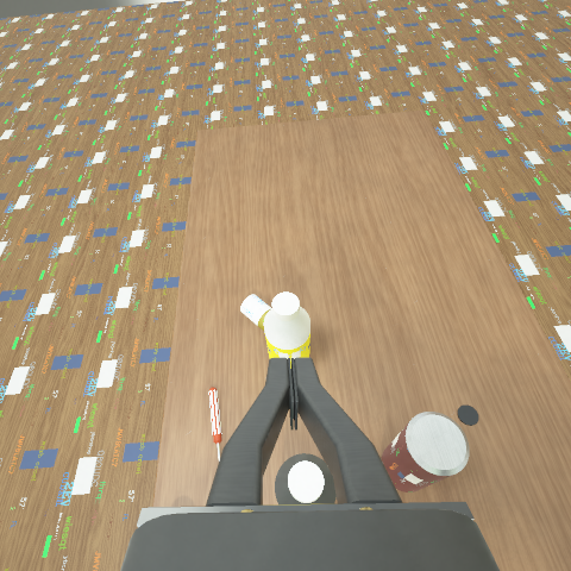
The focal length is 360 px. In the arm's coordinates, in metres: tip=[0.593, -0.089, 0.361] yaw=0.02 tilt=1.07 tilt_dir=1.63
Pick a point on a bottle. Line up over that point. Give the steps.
Bottle: pixel (305, 481)
Spot straight below the gripper: (297, 469)
Gap right in the picture ~ 0.006 m
Gap up in the picture ~ -0.028 m
Picture right, in the arm's axes = (cos(yaw), sin(yaw)) = (cos(0.02), sin(0.02)) = (1.000, 0.020)
Picture up, in the arm's axes = (-sin(yaw), cos(yaw)) = (-0.020, 1.000)
Move = gap right * picture right + gap up * picture up = 0.006 * (1.000, 0.020) + (-0.028) * (-0.020, 1.000) = (0.007, -0.028) m
Target = tip + move = (0.593, -0.089) + (0.007, -0.028) = (0.600, -0.117) m
Distance to move = sqrt(0.007**2 + (-0.028)**2) = 0.029 m
Lined up before the move (within 0.02 m)? 0.029 >= 0.02, so no
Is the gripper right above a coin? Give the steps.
Coin: pixel (468, 415)
Spot straight below the gripper: (297, 469)
Gap right in the picture ~ 0.214 m
Gap up in the picture ~ 0.054 m
Picture right, in the arm's axes = (cos(yaw), sin(yaw)) = (cos(0.02), sin(0.02)) = (1.000, 0.020)
Picture up, in the arm's axes = (-sin(yaw), cos(yaw)) = (-0.020, 1.000)
Move = gap right * picture right + gap up * picture up = 0.214 * (1.000, 0.020) + 0.054 * (-0.020, 1.000) = (0.213, 0.058) m
Target = tip + move = (0.593, -0.089) + (0.213, 0.058) = (0.806, -0.031) m
Distance to move = sqrt(0.213**2 + 0.058**2) = 0.221 m
Lined up (within 0.02 m)? 0.221 >= 0.02, so no
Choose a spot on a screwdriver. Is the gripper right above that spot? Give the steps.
Screwdriver: pixel (215, 418)
Spot straight below the gripper: (297, 469)
Gap right in the picture ~ -0.100 m
Gap up in the picture ~ 0.060 m
Picture right, in the arm's axes = (cos(yaw), sin(yaw)) = (cos(0.02), sin(0.02)) = (1.000, 0.020)
Picture up, in the arm's axes = (-sin(yaw), cos(yaw)) = (-0.020, 1.000)
Move = gap right * picture right + gap up * picture up = -0.100 * (1.000, 0.020) + 0.060 * (-0.020, 1.000) = (-0.101, 0.058) m
Target = tip + move = (0.593, -0.089) + (-0.101, 0.058) = (0.492, -0.031) m
Distance to move = sqrt((-0.101)**2 + 0.058**2) = 0.116 m
Lined up (within 0.02 m)? 0.116 >= 0.02, so no
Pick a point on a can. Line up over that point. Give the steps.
Can: pixel (426, 452)
Spot straight below the gripper: (297, 469)
Gap right in the picture ~ 0.111 m
Gap up in the picture ~ -0.009 m, after correcting for the viewing angle (in raw pixels, the point is above the landing spot)
Picture right, in the arm's axes = (cos(yaw), sin(yaw)) = (cos(0.02), sin(0.02)) = (1.000, 0.020)
Picture up, in the arm's axes = (-sin(yaw), cos(yaw)) = (-0.020, 1.000)
Move = gap right * picture right + gap up * picture up = 0.111 * (1.000, 0.020) + (-0.009) * (-0.020, 1.000) = (0.111, -0.007) m
Target = tip + move = (0.593, -0.089) + (0.111, -0.007) = (0.704, -0.096) m
Distance to move = sqrt(0.111**2 + (-0.007)**2) = 0.111 m
Lined up before the move (within 0.02 m)? 0.111 >= 0.02, so no
